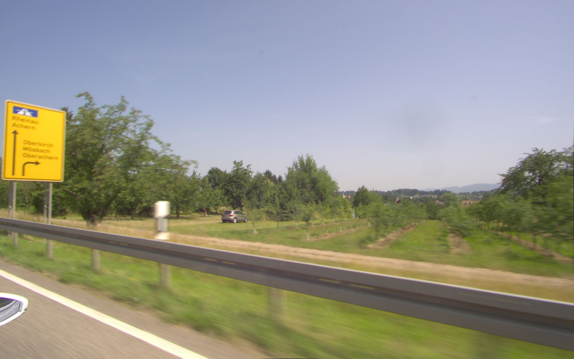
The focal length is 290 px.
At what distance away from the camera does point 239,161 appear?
5439cm

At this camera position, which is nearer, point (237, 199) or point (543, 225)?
point (543, 225)

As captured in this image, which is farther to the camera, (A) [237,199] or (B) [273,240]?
(A) [237,199]

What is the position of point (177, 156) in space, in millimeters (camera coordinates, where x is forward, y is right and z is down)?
(14001, -5252, -1319)

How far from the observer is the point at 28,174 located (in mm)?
10470

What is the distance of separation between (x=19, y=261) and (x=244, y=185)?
44.9m

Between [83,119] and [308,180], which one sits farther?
[308,180]

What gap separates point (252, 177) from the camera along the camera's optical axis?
5562 cm

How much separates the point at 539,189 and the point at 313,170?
34.0 m

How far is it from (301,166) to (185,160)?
45321 millimetres

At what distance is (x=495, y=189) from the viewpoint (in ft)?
147

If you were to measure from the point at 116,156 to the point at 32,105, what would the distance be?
224 inches

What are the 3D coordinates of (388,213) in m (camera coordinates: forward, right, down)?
(22.12, 7.63, 2.03)

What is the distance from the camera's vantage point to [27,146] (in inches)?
413

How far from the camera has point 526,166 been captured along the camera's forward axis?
39571 millimetres

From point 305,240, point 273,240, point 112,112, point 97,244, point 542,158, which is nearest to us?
point 97,244

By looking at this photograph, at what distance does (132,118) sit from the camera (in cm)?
1395

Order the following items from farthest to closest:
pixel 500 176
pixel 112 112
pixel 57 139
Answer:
pixel 500 176 → pixel 112 112 → pixel 57 139

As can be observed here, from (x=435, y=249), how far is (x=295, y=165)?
4367 cm

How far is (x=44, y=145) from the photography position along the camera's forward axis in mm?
10857

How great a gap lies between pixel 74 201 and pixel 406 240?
21393mm

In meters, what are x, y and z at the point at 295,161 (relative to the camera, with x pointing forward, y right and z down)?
(61.17, 1.74, -4.68)

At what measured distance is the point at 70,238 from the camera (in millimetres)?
5711
